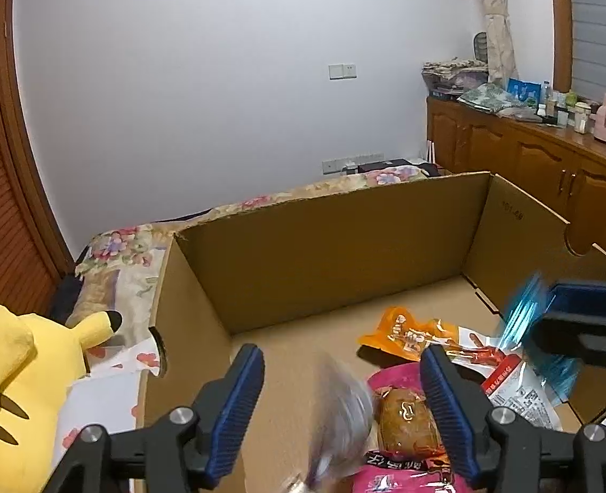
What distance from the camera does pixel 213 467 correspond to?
0.064 metres

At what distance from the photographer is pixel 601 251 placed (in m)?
0.162

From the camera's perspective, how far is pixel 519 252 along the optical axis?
0.252 m

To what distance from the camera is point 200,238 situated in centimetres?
26.1

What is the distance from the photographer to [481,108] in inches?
56.52

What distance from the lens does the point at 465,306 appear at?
0.302m

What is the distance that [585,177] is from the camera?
3.075 feet

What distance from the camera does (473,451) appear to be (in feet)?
0.195

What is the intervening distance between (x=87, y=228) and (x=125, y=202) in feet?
1.124

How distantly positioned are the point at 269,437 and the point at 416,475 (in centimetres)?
11.7

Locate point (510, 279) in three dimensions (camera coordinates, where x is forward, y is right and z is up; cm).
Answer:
(26.6, 19.6, -2.9)

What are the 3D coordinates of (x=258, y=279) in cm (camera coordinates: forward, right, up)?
(29.1, -4.0, -2.9)

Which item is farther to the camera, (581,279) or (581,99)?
(581,99)

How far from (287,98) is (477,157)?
113.7 cm

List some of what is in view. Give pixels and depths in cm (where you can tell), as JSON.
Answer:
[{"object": "open cardboard box", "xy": [325, 242], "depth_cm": 28.6}, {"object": "blurred silver-blue packet", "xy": [341, 408]}, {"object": "yellow plush", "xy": [16, 403]}]

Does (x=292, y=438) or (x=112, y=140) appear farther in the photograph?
(x=112, y=140)

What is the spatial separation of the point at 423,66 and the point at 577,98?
1.005m

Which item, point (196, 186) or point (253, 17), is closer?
point (253, 17)
